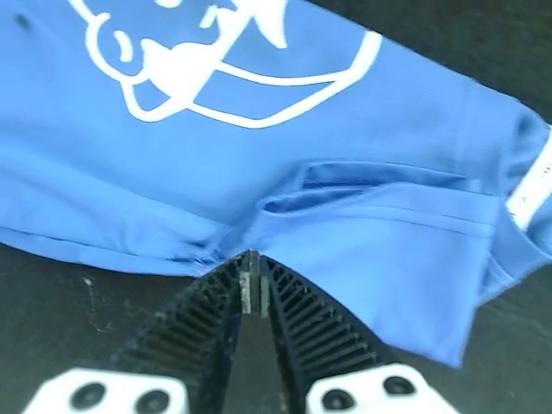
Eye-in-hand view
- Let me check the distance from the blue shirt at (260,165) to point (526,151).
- About 4.9 inches, straight-line.
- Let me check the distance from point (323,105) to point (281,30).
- About 1.5 inches, straight-line.
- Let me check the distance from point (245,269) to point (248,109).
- About 3.6 inches, straight-line.
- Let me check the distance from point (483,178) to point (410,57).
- About 2.7 inches, straight-line.
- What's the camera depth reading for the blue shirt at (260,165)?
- 7.6 inches from the camera.
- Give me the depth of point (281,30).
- The camera is 6.9 inches from point (281,30).
